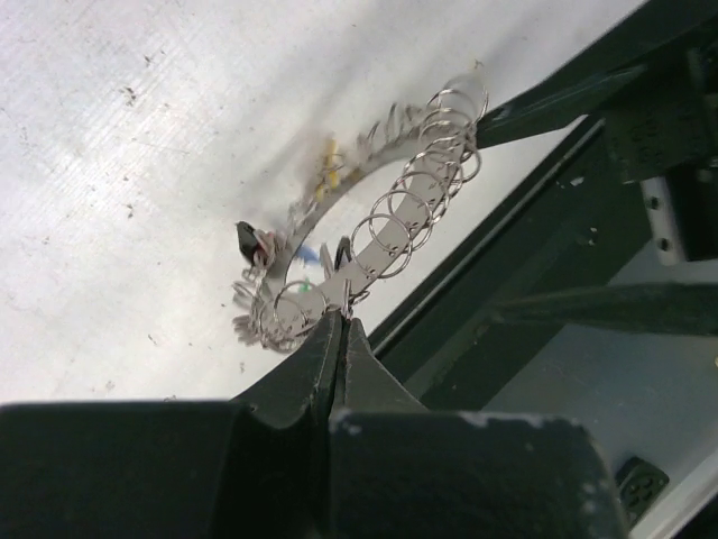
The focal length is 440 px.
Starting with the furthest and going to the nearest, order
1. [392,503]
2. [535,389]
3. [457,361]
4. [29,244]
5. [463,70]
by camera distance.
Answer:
[535,389] > [457,361] > [463,70] > [29,244] > [392,503]

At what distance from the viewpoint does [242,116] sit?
0.321 meters

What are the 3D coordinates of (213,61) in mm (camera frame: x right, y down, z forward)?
(-100, -149, 305)

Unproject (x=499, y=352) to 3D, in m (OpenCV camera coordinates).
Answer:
(0.146, 0.079, 0.449)

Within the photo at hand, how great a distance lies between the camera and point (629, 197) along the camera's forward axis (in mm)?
435

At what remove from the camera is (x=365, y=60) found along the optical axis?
1.086ft

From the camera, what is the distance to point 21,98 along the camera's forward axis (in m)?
0.283

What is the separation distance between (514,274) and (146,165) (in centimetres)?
33.3

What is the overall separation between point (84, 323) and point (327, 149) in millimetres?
230

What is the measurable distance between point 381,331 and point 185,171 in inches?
8.42

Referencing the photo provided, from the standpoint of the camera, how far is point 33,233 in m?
0.308

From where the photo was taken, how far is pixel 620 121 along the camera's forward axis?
0.564 feet

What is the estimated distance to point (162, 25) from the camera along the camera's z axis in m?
0.291

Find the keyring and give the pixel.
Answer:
(387, 219)

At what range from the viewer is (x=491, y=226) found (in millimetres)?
407

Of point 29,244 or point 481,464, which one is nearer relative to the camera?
point 481,464

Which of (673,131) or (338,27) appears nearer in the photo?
(673,131)

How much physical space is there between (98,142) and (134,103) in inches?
1.43
